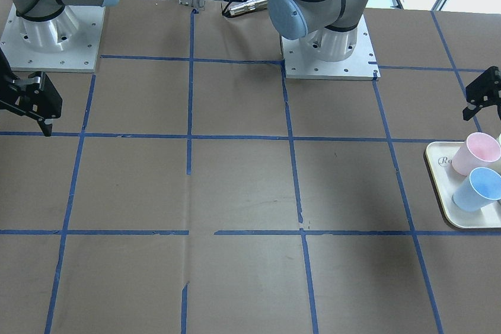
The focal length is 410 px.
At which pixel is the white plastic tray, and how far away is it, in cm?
(440, 156), 97.2 cm
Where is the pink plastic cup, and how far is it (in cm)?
(478, 150), 93.4 cm
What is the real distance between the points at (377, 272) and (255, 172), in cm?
32.5
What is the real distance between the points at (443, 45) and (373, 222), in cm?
61.9
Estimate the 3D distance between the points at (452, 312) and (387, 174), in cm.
31.1
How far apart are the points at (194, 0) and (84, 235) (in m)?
0.728
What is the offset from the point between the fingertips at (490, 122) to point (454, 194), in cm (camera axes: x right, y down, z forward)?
6.6, 13.2, 22.1
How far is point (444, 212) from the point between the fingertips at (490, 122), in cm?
28.2
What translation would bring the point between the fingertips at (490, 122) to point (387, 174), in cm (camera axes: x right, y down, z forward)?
-6.3, 8.8, 26.3
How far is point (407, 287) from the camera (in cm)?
82.0
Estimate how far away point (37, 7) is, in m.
0.960
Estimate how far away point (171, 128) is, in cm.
98.3
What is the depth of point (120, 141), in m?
0.954
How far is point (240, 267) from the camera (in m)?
0.822
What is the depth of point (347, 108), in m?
1.039
